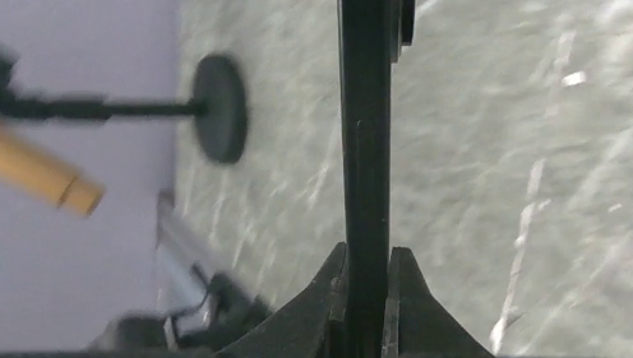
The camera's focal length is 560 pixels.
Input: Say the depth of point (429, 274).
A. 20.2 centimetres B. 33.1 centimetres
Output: B
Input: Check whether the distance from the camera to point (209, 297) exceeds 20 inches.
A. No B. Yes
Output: B
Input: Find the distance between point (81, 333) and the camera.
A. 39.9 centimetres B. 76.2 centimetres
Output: B
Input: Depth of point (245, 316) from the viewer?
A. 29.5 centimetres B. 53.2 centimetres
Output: B
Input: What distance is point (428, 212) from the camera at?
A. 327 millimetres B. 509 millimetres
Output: A
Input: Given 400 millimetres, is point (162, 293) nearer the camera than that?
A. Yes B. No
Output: B
